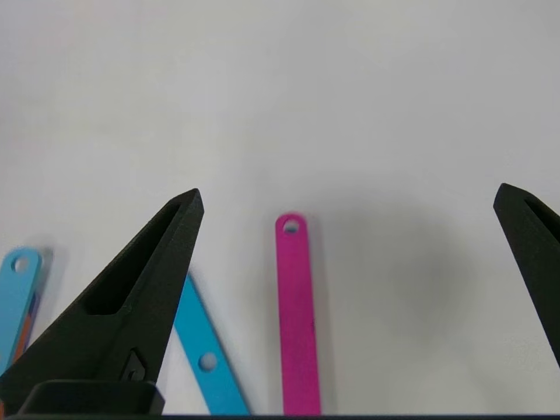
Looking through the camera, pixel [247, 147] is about 266 millimeters away.
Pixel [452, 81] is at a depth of 279 millimeters.
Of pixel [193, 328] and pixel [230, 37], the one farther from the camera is pixel [230, 37].
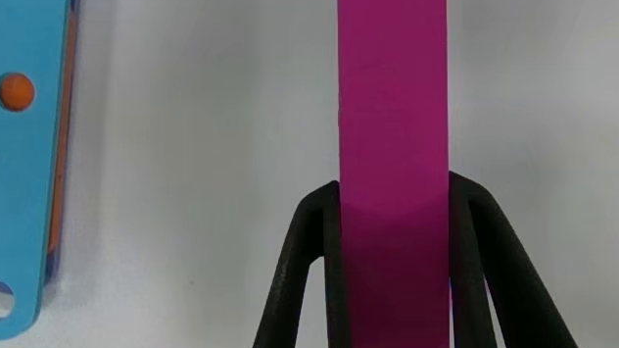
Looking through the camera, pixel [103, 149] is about 169 millimeters away.
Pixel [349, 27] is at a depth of 120 millimeters.
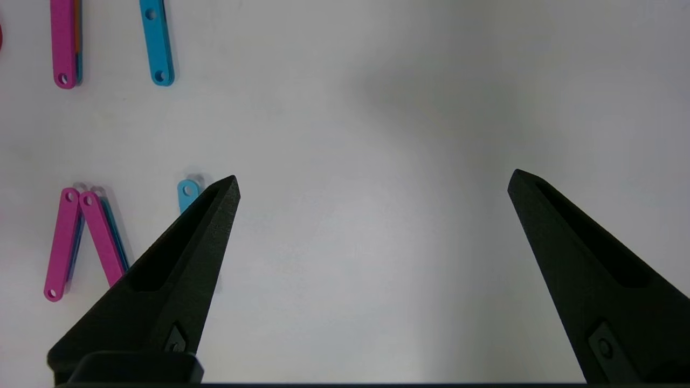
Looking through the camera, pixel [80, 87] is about 328 millimeters away.
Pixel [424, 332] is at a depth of 309 millimeters.
